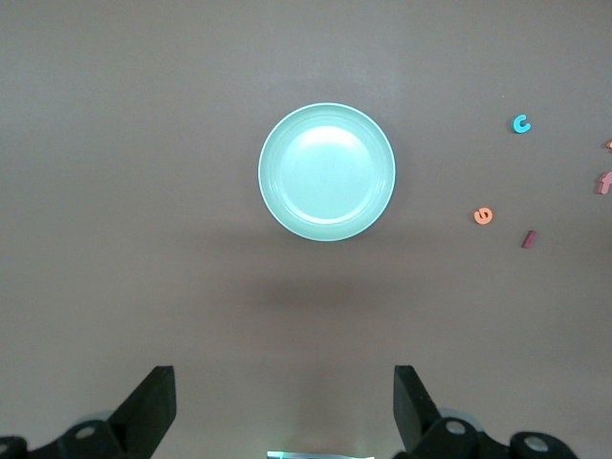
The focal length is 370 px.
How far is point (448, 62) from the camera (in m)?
0.519
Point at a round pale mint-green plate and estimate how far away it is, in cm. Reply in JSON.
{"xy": [326, 160], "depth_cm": 55.0}
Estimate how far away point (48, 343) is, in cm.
63.6
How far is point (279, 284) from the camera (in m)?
0.597
